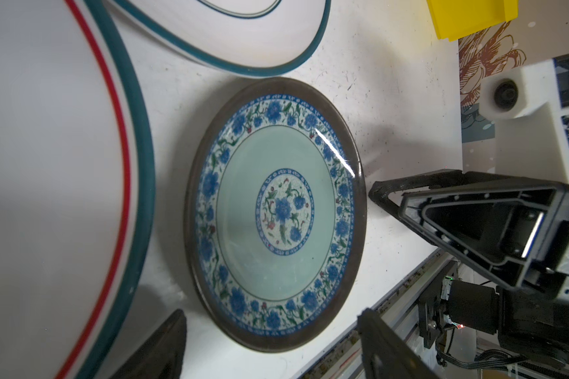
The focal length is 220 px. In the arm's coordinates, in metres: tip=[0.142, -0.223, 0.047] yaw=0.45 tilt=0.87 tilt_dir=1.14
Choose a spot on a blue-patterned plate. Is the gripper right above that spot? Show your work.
Blue-patterned plate: at (276, 209)
Where the gripper would land: (236, 298)
Error right in the picture ~ 0.033 m
Error up in the picture ~ 0.043 m
Picture right, in the arm's axes = (cos(yaw), sin(yaw)) = (cos(0.45), sin(0.45)) = (0.900, 0.435)
Picture up, in the arm's axes = (-sin(yaw), cos(yaw)) = (-0.435, 0.900)
Move = error right * picture right + error up * picture up = 0.033 * (0.900, 0.435) + 0.043 * (-0.435, 0.900) = (0.011, 0.053) m
New position = tip + move = (0.142, -0.223) + (0.011, 0.053) = (0.153, -0.170) m
Length of the move = sqrt(0.011**2 + 0.053**2) = 0.054 m
Lined up (within 0.02 m)? 0.054 >= 0.02, so no
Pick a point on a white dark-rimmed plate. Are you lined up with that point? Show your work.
White dark-rimmed plate: at (56, 159)
Where the gripper would land: (236, 298)
Error right in the picture ~ -0.069 m
Error up in the picture ~ 0.061 m
Picture right, in the arm's axes = (cos(yaw), sin(yaw)) = (cos(0.45), sin(0.45)) = (0.900, 0.435)
Picture up, in the arm's axes = (-sin(yaw), cos(yaw)) = (-0.435, 0.900)
Move = error right * picture right + error up * picture up = -0.069 * (0.900, 0.435) + 0.061 * (-0.435, 0.900) = (-0.089, 0.025) m
New position = tip + move = (0.142, -0.223) + (-0.089, 0.025) = (0.053, -0.198) m
Length of the move = sqrt((-0.089)**2 + 0.025**2) = 0.092 m
Lined up (within 0.02 m)? 0.092 >= 0.02, so no
